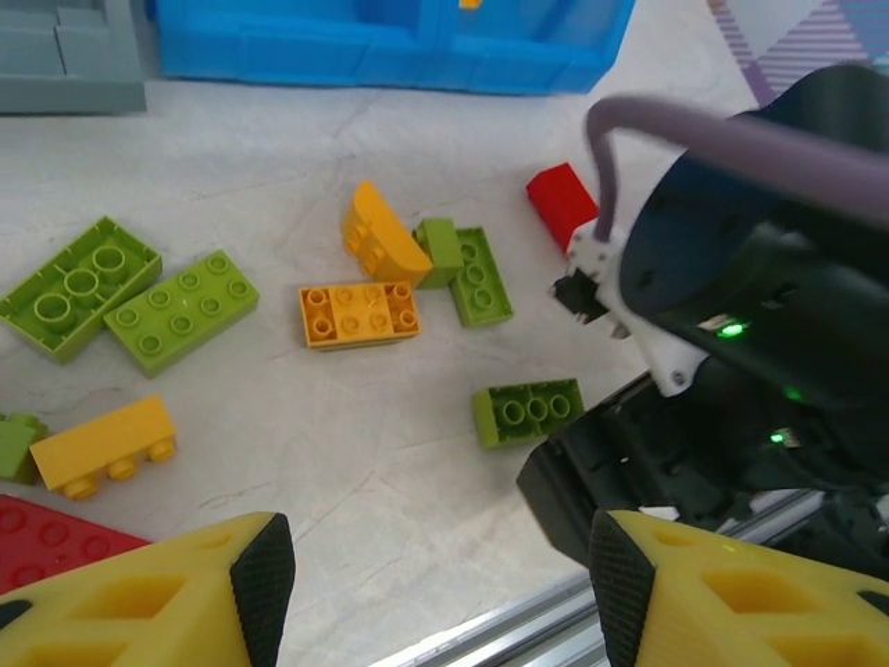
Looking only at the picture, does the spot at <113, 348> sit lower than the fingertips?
No.
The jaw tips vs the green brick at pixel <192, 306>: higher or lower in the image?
In the image, the jaw tips appear lower than the green brick at pixel <192, 306>.
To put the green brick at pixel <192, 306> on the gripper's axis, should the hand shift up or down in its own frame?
Move down.
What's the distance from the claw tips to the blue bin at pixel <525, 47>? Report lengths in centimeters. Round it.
My estimate: 36 centimeters.
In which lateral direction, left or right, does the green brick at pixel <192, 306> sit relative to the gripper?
Should be left.
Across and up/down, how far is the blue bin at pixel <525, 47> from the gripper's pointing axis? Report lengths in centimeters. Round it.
The gripper should go 6 centimeters right and 9 centimeters up.
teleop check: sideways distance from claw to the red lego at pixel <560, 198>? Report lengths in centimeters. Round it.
That's 9 centimeters right.
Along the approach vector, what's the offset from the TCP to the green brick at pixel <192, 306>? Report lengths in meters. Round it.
0.17 meters from the fingertips.
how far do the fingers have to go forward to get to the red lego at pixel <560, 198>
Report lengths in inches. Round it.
I'd say 12 inches.
